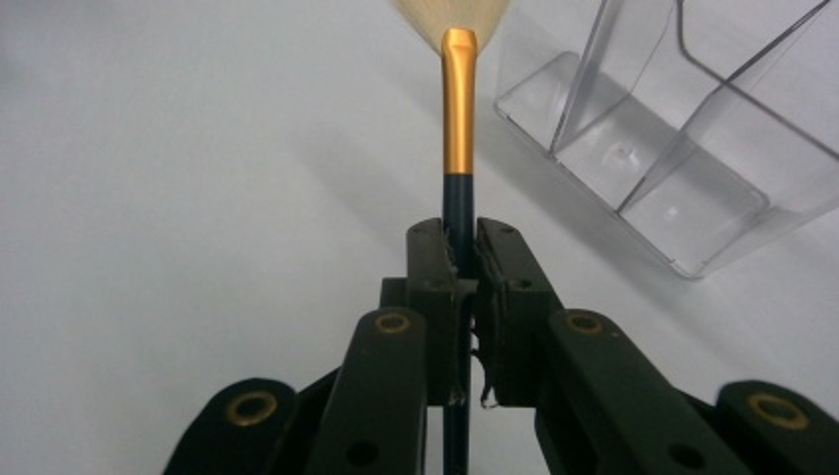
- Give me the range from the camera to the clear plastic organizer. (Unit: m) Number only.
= 0.125
